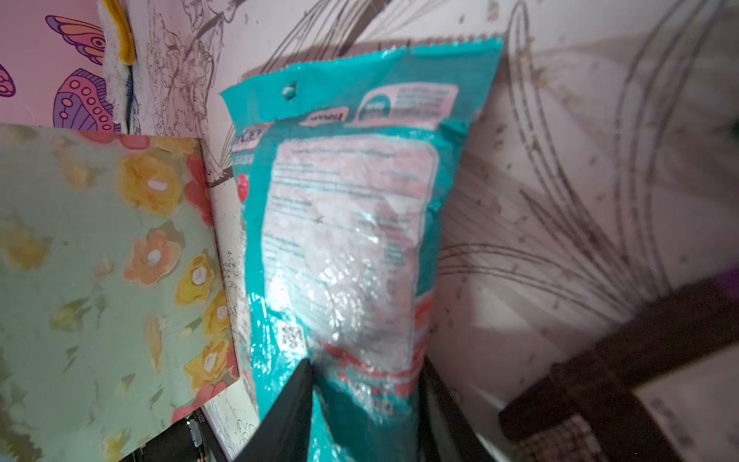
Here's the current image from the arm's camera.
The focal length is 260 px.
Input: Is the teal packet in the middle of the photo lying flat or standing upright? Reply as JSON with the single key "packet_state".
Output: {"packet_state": "lying flat"}
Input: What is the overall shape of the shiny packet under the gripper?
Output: Roughly rectangular
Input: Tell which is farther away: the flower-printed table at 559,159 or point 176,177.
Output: Point 176,177.
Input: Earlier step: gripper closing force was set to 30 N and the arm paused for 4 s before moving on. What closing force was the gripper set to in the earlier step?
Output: The gripper's closing force was set to 30 N.
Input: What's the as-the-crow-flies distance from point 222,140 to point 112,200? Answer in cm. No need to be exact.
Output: ~7 cm.
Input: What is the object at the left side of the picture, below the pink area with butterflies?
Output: It is a pale green item with a pattern of yellow, orange and red flowers, and it looks like a box or a book.
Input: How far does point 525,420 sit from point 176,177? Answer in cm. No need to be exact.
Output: ~23 cm.
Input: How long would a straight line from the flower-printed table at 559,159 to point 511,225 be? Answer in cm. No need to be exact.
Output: ~2 cm.
